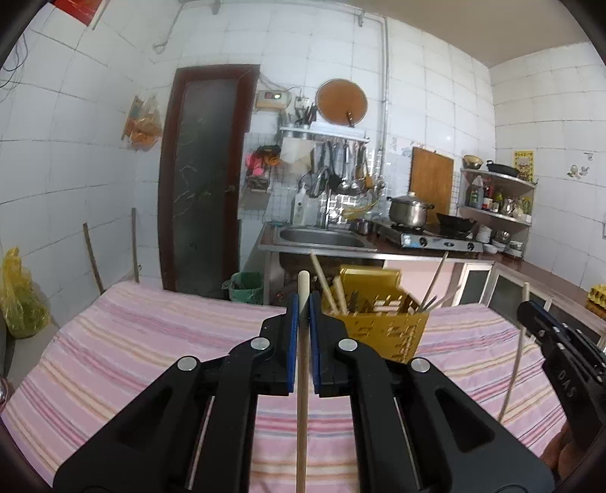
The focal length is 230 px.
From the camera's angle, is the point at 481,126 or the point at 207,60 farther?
the point at 481,126

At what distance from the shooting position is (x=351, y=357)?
0.07 meters

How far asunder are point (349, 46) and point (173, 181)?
1688mm

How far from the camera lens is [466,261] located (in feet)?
3.86

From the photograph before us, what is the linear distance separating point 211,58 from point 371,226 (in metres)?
1.73

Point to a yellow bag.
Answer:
(18, 300)

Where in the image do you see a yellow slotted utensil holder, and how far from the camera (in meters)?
(382, 333), 0.293 meters

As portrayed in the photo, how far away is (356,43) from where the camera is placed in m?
1.31

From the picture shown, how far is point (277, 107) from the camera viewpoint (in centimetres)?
137.6

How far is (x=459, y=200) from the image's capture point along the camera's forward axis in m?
1.70

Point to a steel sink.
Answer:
(322, 237)

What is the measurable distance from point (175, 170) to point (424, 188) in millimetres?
1868

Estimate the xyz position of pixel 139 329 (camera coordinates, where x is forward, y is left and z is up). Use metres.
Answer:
(0.333, 0.301, -0.162)

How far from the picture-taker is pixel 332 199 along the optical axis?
1524 mm

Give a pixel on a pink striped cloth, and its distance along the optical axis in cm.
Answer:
[151, 341], 31.7 cm

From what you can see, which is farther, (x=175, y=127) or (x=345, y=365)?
(x=175, y=127)

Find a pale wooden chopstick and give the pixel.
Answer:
(301, 416)

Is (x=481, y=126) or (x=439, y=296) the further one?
(x=481, y=126)

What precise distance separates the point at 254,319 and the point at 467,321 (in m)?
0.52

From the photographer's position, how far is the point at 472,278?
1224 millimetres

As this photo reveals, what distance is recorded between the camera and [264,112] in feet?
4.59

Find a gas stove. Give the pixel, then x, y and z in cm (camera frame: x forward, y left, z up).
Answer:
[440,238], at (121.2, -80.7, 1.8)

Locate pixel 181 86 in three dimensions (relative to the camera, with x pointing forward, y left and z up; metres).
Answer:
(1.282, 0.901, 1.152)
